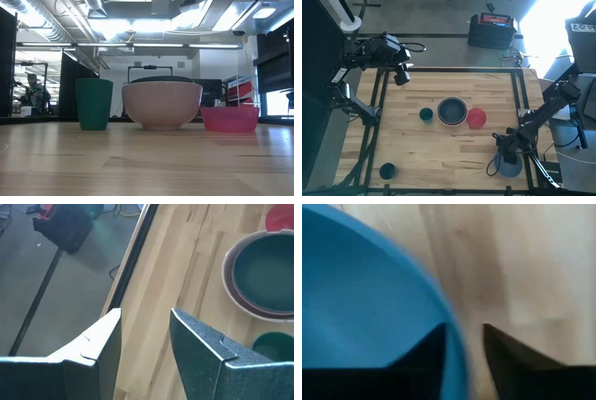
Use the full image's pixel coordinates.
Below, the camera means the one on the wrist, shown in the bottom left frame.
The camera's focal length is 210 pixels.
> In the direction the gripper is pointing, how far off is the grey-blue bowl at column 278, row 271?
30.0cm
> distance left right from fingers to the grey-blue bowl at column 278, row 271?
Right 28.8cm
